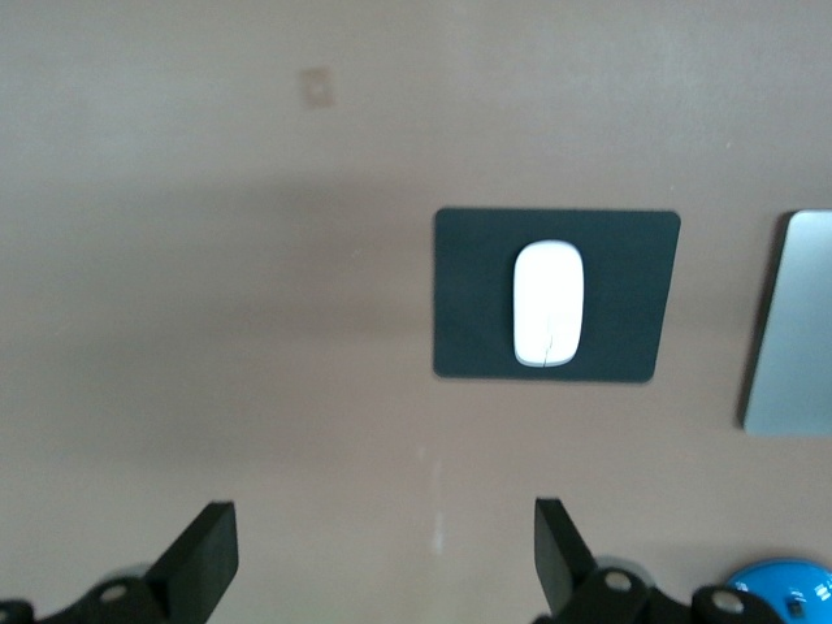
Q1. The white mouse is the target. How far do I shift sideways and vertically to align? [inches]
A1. The offset is 4.8 in to the right and 3.3 in up.

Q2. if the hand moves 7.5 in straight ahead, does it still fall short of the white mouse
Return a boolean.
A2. true

